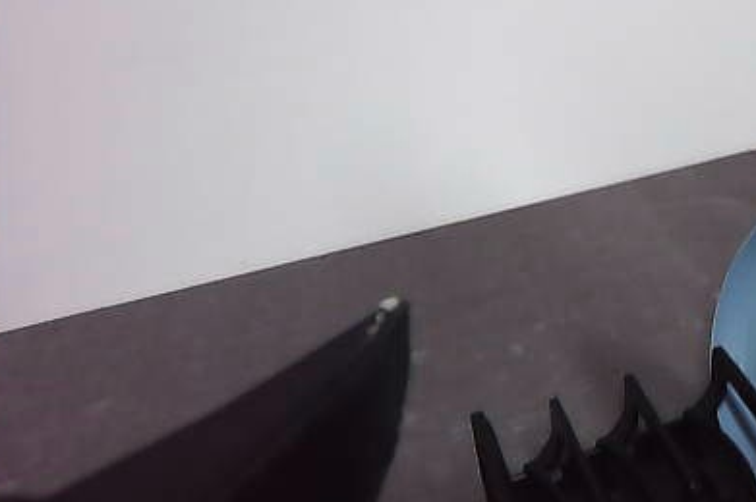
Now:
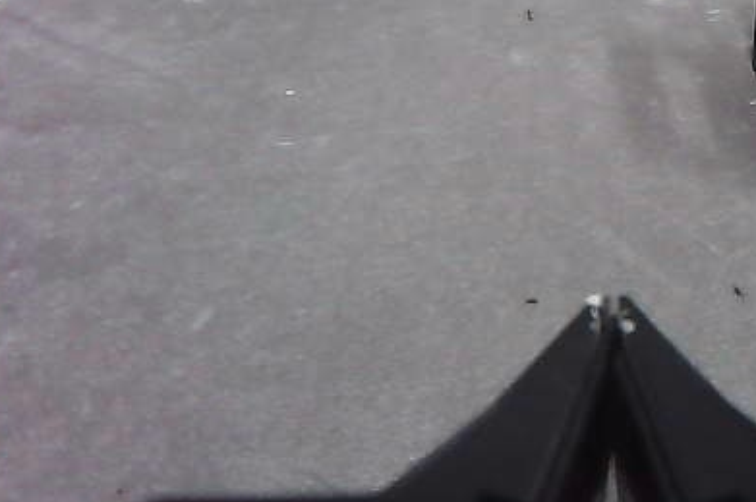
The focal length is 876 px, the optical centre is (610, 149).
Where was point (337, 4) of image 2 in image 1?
hidden
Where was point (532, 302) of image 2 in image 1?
out of view
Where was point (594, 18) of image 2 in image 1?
hidden
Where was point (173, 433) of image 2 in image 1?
out of view
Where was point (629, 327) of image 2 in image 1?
on the gripper
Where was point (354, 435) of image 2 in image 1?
out of view
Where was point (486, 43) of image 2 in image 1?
out of view
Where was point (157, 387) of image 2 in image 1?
out of view
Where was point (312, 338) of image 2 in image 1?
out of view
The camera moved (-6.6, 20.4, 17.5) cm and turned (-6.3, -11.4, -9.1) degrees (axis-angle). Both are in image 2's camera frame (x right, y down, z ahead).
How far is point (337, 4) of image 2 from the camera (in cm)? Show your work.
Same point in image 1: hidden, so can't triangulate
Depth ≈ 53.7 cm
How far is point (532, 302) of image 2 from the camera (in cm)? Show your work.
Same point in image 1: out of view, so can't triangulate
Depth ≈ 30.8 cm
